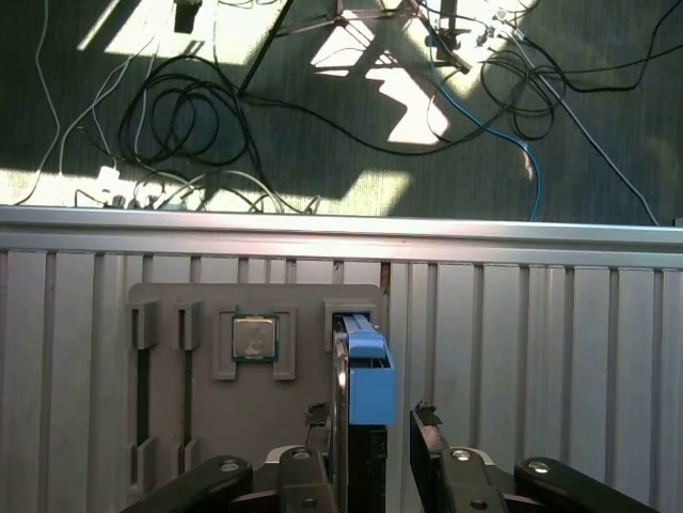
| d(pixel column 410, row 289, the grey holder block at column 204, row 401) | 19.2 centimetres |
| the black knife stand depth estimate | black knife stand not visible |
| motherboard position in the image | not found |
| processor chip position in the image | column 254, row 338 |
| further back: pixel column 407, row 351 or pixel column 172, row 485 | pixel column 407, row 351 |
